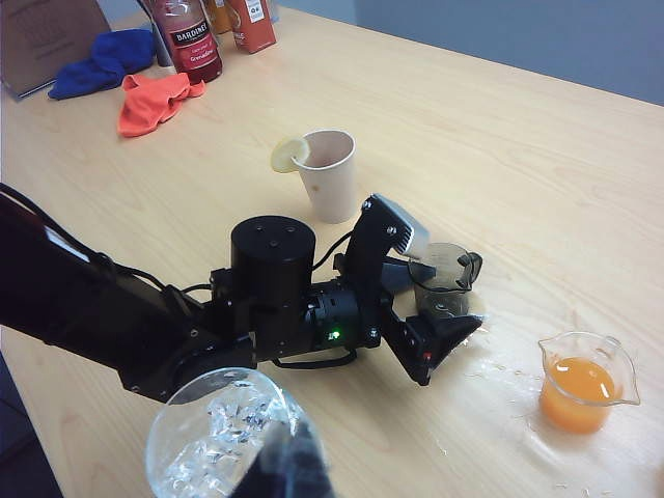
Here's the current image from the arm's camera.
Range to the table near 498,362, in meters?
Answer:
0.417 m
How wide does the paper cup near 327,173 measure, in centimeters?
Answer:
6.1 cm
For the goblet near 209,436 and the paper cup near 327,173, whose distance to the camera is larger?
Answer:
the paper cup
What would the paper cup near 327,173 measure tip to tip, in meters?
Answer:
0.108 m
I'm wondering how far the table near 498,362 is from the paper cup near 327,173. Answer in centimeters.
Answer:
25.4 cm
